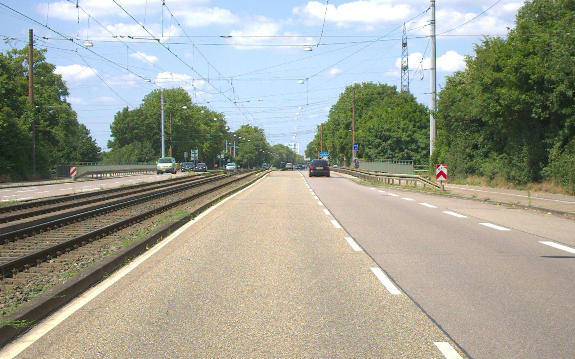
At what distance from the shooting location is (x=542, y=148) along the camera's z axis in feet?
157

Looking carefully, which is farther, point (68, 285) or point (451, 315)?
point (68, 285)

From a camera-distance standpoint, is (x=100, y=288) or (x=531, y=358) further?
(x=100, y=288)

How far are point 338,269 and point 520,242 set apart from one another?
665 cm

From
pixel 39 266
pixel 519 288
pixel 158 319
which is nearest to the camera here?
pixel 158 319

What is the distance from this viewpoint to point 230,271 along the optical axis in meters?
14.7

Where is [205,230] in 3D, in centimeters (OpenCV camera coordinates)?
(-171, 107, 2259)

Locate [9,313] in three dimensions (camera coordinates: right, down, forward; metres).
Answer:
(-2.47, 1.19, 9.65)

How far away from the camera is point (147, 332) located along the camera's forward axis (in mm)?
9539

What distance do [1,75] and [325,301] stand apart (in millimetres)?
70327

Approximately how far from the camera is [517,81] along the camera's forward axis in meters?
47.4

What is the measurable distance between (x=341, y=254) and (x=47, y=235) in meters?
6.98

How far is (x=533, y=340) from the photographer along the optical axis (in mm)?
9301

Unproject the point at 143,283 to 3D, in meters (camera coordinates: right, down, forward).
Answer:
(-1.75, 1.26, 13.18)

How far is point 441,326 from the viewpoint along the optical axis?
1001cm

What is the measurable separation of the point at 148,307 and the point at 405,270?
16.0ft

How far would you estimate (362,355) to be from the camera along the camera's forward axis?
8.57 metres

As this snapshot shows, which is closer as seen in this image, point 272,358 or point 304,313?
point 272,358

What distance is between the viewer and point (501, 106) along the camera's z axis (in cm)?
5021

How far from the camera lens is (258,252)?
697 inches

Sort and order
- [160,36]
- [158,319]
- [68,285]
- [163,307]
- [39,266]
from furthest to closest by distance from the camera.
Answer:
[160,36], [39,266], [68,285], [163,307], [158,319]

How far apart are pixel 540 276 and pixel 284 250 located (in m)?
5.05

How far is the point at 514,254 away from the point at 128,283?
24.1ft
